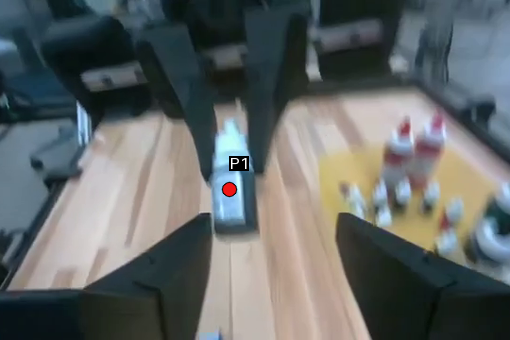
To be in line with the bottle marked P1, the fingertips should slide 0.017 m to the left.
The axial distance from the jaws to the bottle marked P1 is 0.010 m.
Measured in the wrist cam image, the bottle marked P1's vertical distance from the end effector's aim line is 0.009 m up.
